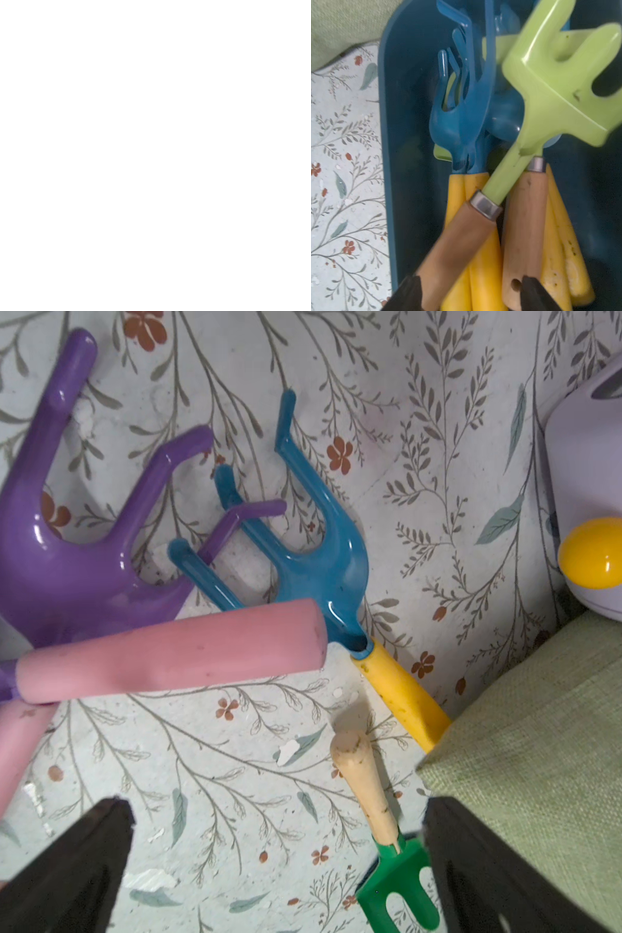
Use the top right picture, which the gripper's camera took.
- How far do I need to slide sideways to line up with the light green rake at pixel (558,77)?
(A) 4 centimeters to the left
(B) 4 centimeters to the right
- B
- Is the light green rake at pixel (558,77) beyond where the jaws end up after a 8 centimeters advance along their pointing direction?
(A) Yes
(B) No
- B
